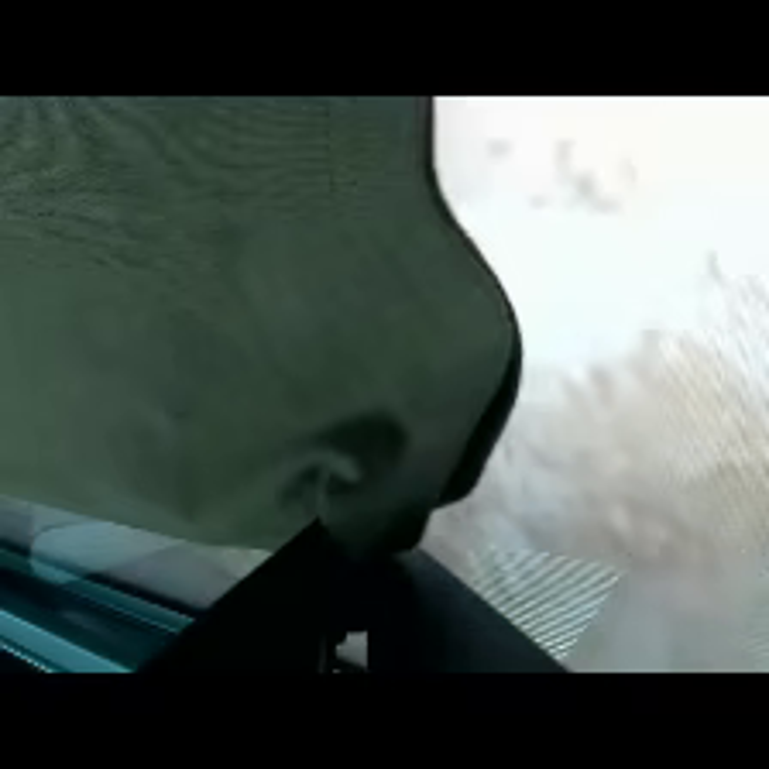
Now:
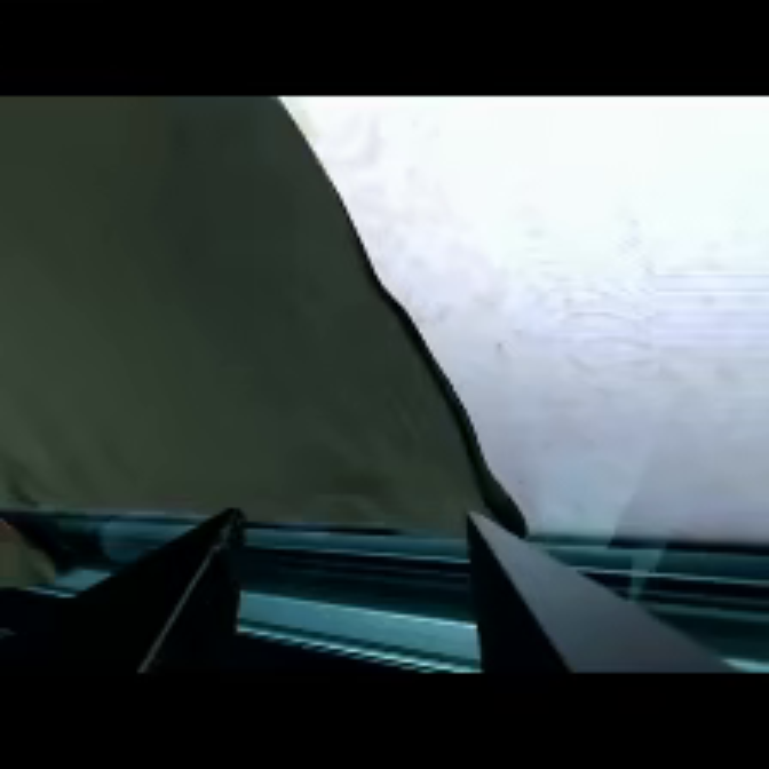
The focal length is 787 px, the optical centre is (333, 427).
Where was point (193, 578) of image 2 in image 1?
on the gripper
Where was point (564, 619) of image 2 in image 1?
on the gripper
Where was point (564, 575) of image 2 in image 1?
on the gripper
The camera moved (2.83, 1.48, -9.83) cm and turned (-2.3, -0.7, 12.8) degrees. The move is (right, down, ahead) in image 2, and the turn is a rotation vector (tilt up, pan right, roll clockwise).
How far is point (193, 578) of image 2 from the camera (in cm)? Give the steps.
Same point in image 1: it moves with the camera, so can't triangulate
Depth by eye ≈ 13.1 cm
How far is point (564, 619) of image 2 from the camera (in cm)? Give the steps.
Same point in image 1: it moves with the camera, so can't triangulate
Depth by eye ≈ 11.4 cm
